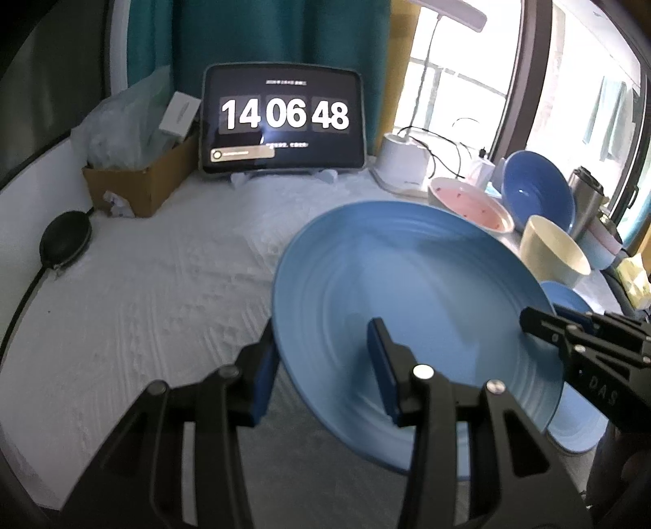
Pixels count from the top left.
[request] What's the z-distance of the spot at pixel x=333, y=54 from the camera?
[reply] 29 centimeters.
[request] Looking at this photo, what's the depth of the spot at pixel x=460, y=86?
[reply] 138 centimeters.
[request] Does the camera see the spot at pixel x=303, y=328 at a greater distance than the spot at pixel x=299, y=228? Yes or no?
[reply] No.
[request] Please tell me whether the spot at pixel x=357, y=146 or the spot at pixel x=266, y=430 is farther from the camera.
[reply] The spot at pixel x=357, y=146.
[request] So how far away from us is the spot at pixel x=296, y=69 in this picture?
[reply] 29 centimeters.
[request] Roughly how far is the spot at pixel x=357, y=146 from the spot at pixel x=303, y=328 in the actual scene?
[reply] 33 centimeters.
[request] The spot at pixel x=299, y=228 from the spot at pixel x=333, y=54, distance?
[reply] 30 centimeters.
